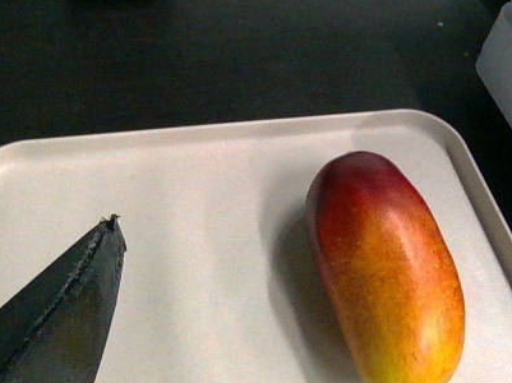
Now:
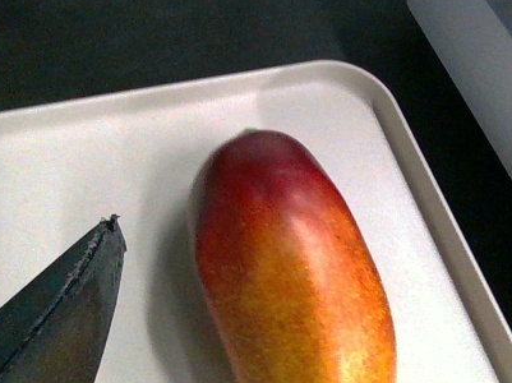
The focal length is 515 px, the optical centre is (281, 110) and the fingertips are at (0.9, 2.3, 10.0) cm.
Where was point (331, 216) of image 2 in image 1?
[418, 210]
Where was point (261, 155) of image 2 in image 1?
[364, 164]
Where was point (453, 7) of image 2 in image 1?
out of view
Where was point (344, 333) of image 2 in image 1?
[427, 289]
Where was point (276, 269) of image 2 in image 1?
[378, 240]
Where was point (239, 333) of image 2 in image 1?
[349, 286]
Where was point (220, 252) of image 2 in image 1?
[335, 228]
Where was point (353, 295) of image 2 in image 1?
[434, 265]
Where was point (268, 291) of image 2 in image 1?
[372, 255]
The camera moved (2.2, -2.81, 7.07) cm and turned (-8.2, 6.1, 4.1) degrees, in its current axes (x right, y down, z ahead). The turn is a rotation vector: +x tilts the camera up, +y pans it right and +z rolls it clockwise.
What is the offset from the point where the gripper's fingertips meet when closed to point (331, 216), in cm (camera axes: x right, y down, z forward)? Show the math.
Same point in image 1: (418, 210)
Lens distortion: small
Without the rotation = (418, 210) rotated by (8.2, -6.1, -4.1) degrees = (363, 126)
Disparity in y = 126 - 216 = -90 px
Pixels from centre = 126 - 110 = 16 px
Depth = (focal length × move down - pixels from centre × move ahead) / disparity = (515 × (-2.81) - 16 × 7.07) / (-90) = (-1447.15 - 113.12) / (-90) = -1560.27 / (-90) = 17.3 cm
Right of the camera = (x - centre x) × depth / focal length = (331 - 281) × 17.3 / 515 = 1.7 cm
Down from the camera = (y - centre y) × depth / focal length = (216 - 110) × 17.3 / 515 = 3.6 cm
From the fingertips = (right, down, depth) - fingertips = (1.7, 3.6, 17.3) - (0.9, 2.3, 10.0) = (0.8, 1.3, 7.3) cm
Between the fingers? no
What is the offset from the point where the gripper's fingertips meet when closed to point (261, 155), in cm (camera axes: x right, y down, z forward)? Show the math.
Same point in image 1: (364, 164)
Lens distortion: small
Without the rotation = (364, 164) rotated by (8.2, -6.1, -4.1) degrees = (309, 86)
Disparity in y = 86 - 155 = -69 px
Pixels from centre = 86 - 110 = -24 px
Depth = (focal length × move down - pixels from centre × move ahead) / disparity = (515 × (-2.81) - (-24) × 7.07) / (-69) = (-1447.15 - (-169.68)) / (-69) = -1277.47 / (-69) = 18.5 cm
Right of the camera = (x - centre x) × depth / focal length = (261 - 281) × 18.5 / 515 = -0.7 cm
Down from the camera = (y - centre y) × depth / focal length = (155 - 110) × 18.5 / 515 = 1.6 cm
From the fingertips = (right, down, depth) - fingertips = (-0.7, 1.6, 18.5) - (0.9, 2.3, 10.0) = (-1.6, -0.7, 8.5) cm
Between the fingers? no
